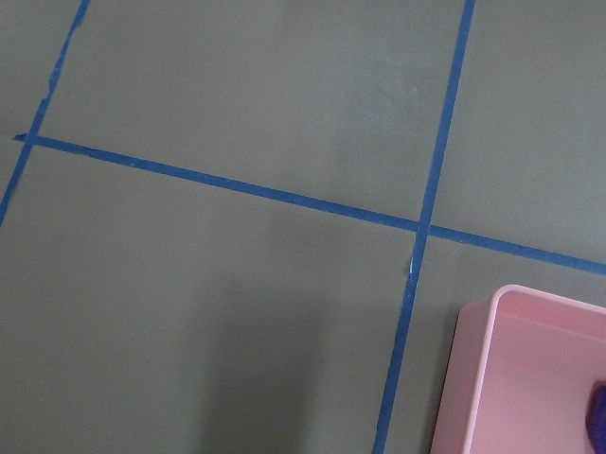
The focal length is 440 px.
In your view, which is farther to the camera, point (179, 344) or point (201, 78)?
point (201, 78)

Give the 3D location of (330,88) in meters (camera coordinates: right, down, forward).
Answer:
(0.027, -0.138, 0.439)

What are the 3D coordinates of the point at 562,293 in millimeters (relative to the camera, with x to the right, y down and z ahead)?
(230, 61, 389)

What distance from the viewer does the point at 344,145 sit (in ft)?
1.40

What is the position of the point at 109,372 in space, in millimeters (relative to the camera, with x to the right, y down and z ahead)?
(-174, 131, 392)

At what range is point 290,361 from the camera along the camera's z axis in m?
0.39

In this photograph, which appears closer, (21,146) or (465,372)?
(465,372)

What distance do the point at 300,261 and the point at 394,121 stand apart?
0.541ft

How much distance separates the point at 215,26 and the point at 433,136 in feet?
0.83

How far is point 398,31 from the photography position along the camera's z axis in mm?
448

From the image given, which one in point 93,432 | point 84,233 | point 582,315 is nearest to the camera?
point 582,315

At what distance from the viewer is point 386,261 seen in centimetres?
40.2

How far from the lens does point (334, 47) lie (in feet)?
1.47

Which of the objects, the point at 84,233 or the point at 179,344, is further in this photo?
the point at 84,233

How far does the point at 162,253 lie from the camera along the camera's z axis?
1.354 ft

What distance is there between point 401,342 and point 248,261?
0.16m

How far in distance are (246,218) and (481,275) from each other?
22.2cm

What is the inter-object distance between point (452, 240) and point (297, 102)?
0.658 ft

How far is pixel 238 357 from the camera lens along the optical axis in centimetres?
39.0

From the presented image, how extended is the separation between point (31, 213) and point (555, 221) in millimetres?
498

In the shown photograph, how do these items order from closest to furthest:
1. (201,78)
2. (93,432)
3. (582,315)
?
(582,315) < (93,432) < (201,78)

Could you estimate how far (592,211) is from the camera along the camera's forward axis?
40.2cm

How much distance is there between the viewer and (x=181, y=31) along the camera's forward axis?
18.11 inches
